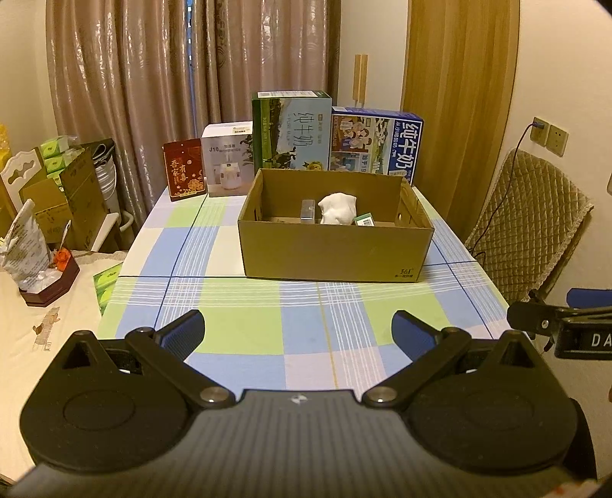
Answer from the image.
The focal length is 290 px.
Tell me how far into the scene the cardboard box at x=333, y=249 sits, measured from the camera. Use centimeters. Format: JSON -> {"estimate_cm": 49.0}
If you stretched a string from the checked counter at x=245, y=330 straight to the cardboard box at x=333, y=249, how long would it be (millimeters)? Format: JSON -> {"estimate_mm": 201}
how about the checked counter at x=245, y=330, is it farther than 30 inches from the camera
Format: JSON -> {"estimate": false}
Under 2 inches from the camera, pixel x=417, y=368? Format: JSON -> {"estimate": false}
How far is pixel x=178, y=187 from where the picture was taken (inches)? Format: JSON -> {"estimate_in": 29.4}
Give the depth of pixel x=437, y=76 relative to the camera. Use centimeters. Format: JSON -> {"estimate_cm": 74.1}
